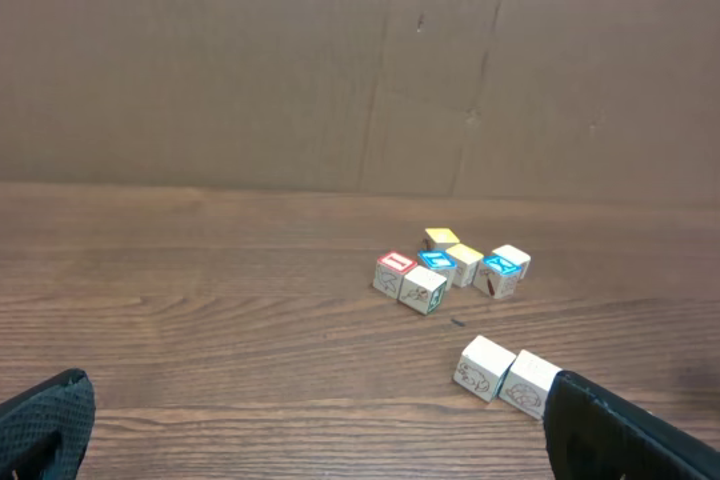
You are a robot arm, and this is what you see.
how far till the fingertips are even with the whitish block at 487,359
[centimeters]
17.4 centimetres
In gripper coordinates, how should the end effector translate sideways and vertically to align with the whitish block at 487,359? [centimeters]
right by 12.8 centimetres; down by 14.3 centimetres
